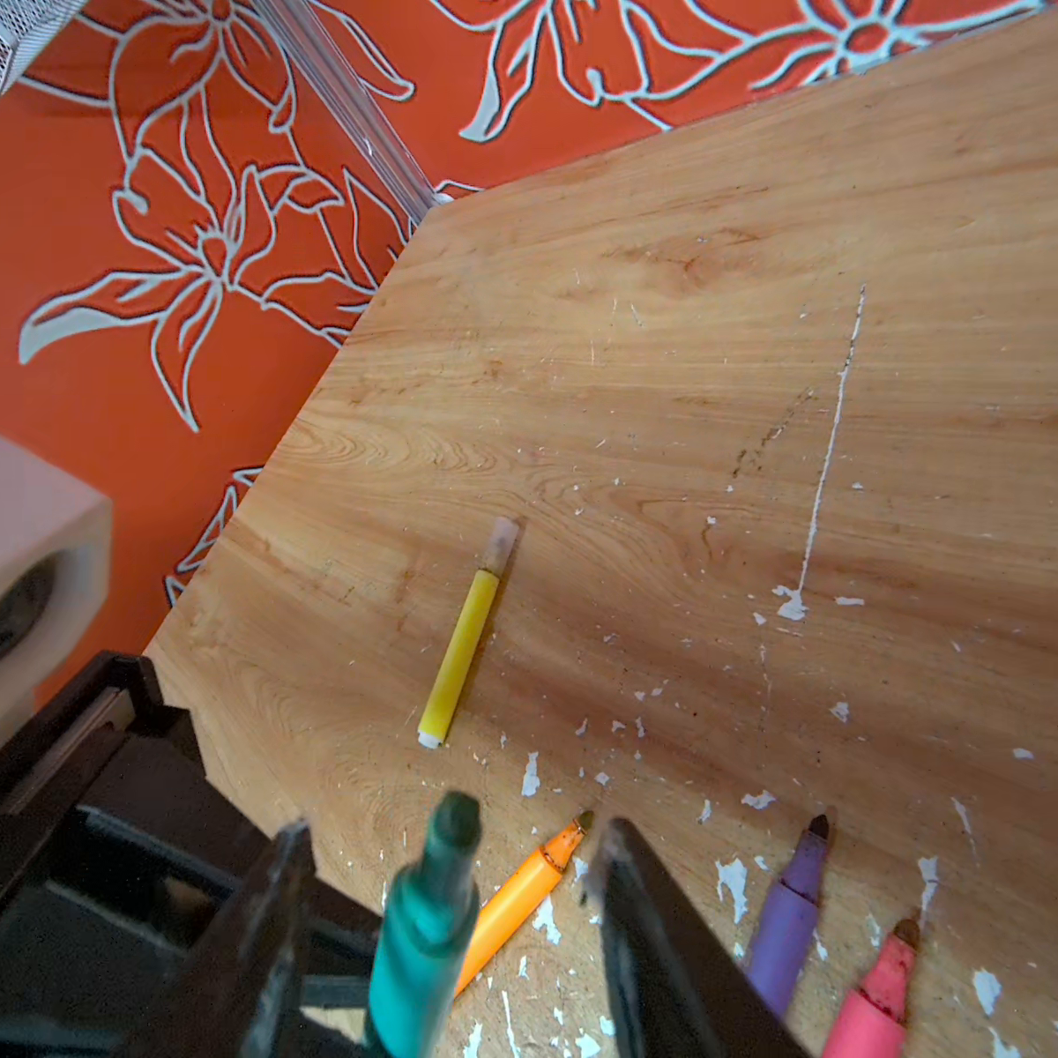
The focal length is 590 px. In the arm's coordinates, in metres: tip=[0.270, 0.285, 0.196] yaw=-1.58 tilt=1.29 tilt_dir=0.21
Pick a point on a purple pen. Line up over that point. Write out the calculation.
Purple pen: pixel (784, 931)
Spot straight below the gripper: (449, 850)
Gap right in the image ≈ 0.011 m
Gap up in the image ≈ 0.009 m, after correcting for the viewing angle (in raw pixels, the point is below the landing spot)
Image right, in the arm's axes = (cos(yaw), sin(yaw)) = (cos(-1.58), sin(-1.58)) = (-0.009, -1.000)
Image up, in the arm's axes = (-sin(yaw), cos(yaw)) = (1.000, -0.009)
Move = gap right × image right + gap up × image up = 0.011 × (-0.009, -1.000) + 0.009 × (1.000, -0.009) = (0.009, -0.011) m
New position = tip + move = (0.270, 0.285) + (0.009, -0.011) = (0.279, 0.274) m
Length of the move = √(0.009² + (-0.011)²) = 0.014 m
Lined up already (within 0.02 m)? 0.014 < 0.02, so yes
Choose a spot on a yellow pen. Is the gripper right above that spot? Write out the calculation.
Yellow pen: pixel (460, 651)
Spot straight below the gripper: (449, 850)
Gap right in the image ≈ -0.116 m
Gap up in the image ≈ 0.151 m
Image right, in the arm's axes = (cos(yaw), sin(yaw)) = (cos(-1.58), sin(-1.58)) = (-0.009, -1.000)
Image up, in the arm's axes = (-sin(yaw), cos(yaw)) = (1.000, -0.009)
Move = gap right × image right + gap up × image up = -0.116 × (-0.009, -1.000) + 0.151 × (1.000, -0.009) = (0.152, 0.115) m
New position = tip + move = (0.270, 0.285) + (0.152, 0.115) = (0.422, 0.400) m
Length of the move = √(0.152² + 0.115²) = 0.191 m
Lined up (within 0.02 m)? 0.191 ≥ 0.02, so no
